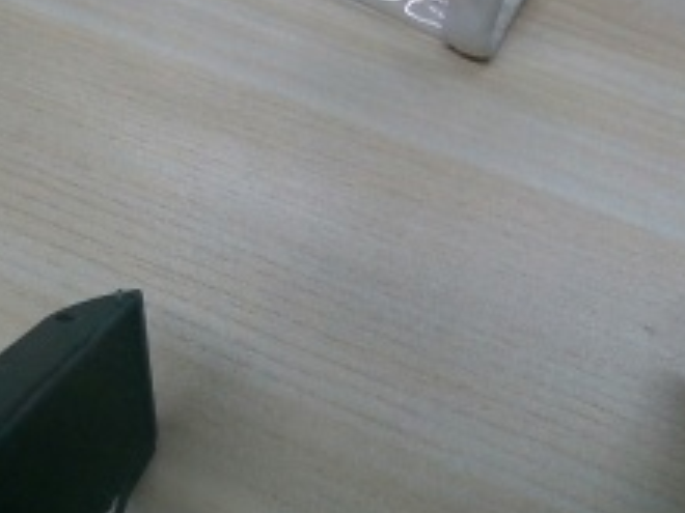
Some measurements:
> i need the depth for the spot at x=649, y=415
~9.8 cm
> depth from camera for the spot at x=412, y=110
~12.8 cm
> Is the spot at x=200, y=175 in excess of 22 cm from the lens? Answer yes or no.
no
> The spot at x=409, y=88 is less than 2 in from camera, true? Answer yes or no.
no
